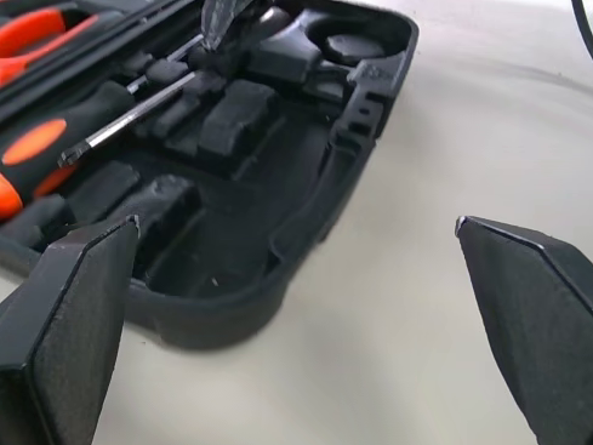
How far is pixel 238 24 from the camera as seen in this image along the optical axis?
229 mm

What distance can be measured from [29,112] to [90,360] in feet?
0.520

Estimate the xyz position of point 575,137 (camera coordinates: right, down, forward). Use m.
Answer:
(0.141, -0.043, 0.249)

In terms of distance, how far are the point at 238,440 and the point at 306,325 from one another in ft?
0.134

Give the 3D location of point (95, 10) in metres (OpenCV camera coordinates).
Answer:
(-0.121, -0.128, 0.275)

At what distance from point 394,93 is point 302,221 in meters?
0.090

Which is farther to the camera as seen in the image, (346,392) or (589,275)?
(346,392)

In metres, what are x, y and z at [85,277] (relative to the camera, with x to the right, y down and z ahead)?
(-0.033, 0.009, 0.073)

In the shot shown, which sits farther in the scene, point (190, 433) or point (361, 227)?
point (361, 227)

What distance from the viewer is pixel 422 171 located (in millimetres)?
215

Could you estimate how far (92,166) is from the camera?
18.5 centimetres

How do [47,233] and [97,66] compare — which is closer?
[47,233]

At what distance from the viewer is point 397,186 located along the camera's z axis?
0.675 feet

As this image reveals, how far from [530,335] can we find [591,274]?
1.4 cm

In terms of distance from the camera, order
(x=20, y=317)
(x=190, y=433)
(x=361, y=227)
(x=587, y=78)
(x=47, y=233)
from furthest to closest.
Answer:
(x=587, y=78) → (x=361, y=227) → (x=47, y=233) → (x=190, y=433) → (x=20, y=317)

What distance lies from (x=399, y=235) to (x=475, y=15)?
25.8 centimetres

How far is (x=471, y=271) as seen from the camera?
0.104 metres

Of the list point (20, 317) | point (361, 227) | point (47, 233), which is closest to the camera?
point (20, 317)

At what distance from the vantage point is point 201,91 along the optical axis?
220mm

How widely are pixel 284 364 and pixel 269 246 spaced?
35 mm

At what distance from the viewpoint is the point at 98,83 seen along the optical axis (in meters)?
0.220

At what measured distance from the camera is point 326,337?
0.149 meters

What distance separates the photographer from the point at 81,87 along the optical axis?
21.4cm
